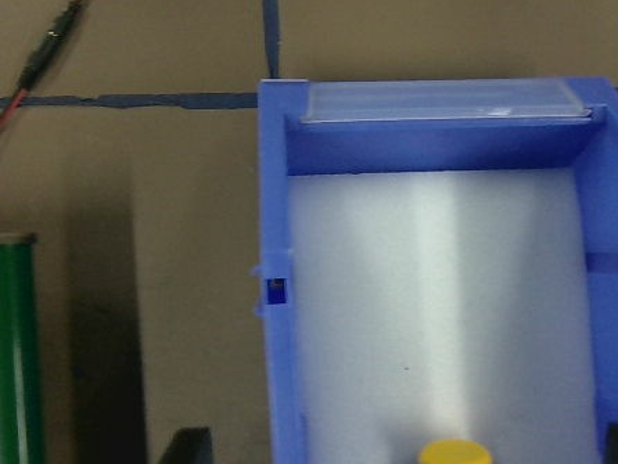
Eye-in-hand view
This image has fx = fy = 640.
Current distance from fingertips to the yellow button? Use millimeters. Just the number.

203

